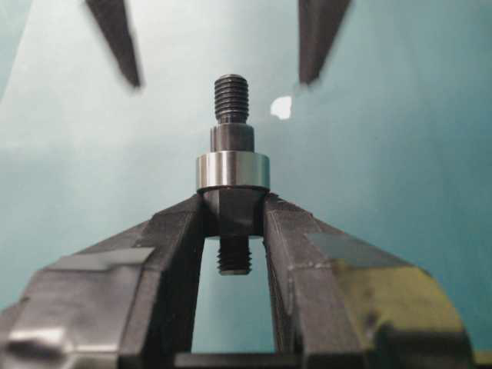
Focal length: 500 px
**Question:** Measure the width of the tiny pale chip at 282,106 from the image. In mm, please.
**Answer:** Approx. 11 mm.

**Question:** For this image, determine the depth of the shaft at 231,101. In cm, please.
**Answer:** Approx. 16.2 cm.

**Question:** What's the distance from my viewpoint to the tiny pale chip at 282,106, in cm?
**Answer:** Approx. 27.5 cm.

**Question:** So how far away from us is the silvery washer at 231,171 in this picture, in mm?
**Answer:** Approx. 155 mm.

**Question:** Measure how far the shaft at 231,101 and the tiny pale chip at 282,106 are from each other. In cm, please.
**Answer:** Approx. 11.7 cm.

